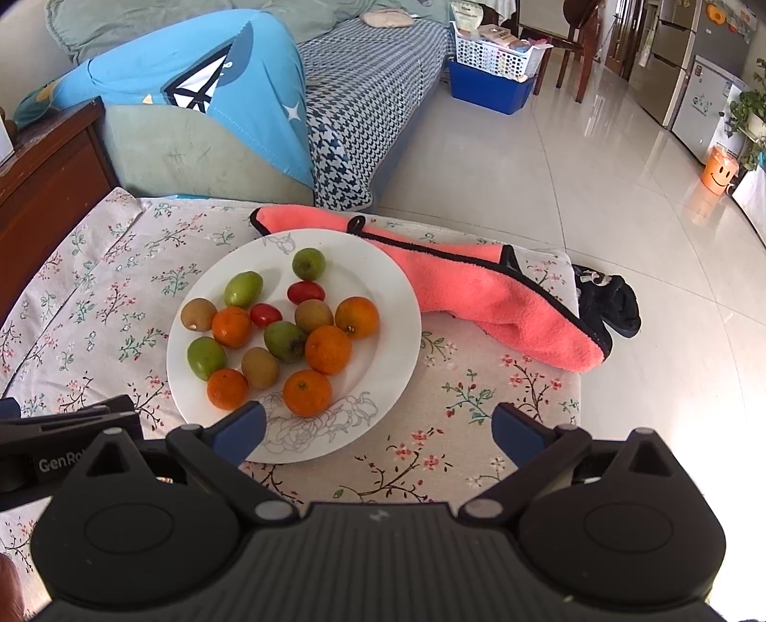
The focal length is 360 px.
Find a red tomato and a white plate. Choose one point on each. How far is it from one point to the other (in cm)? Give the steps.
Red tomato: pixel (304, 290), depth ≈ 27.4 cm
White plate: pixel (376, 376), depth ≈ 24.4 cm
Offset across the image ≈ 8.4 cm
Depth offset = 27.4 - 24.4 = 3.0 cm
Total distance = sqrt(offset across the image^2 + depth offset^2) = sqrt(8.4^2 + 3.0^2) = 8.9 cm
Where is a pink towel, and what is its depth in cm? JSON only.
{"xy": [477, 283], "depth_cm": 26.2}
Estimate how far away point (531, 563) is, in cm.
4.2
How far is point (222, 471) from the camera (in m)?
0.066
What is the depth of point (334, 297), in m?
0.288
